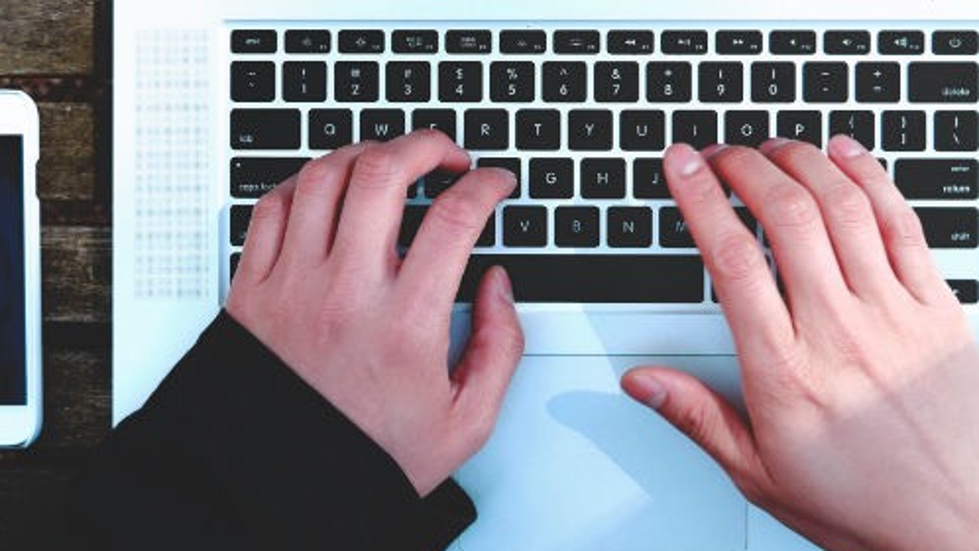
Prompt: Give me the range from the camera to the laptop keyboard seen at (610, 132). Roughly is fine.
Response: about 53 cm

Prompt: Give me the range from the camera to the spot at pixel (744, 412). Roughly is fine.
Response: about 52 cm

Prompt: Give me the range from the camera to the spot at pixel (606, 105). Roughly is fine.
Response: about 53 cm

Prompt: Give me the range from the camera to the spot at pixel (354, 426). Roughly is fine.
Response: about 50 cm

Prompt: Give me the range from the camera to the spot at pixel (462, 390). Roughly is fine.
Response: about 51 cm

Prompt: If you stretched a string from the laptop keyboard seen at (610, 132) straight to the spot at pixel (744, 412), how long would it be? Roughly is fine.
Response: about 11 cm

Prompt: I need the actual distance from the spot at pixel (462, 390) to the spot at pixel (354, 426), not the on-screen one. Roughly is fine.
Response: about 4 cm

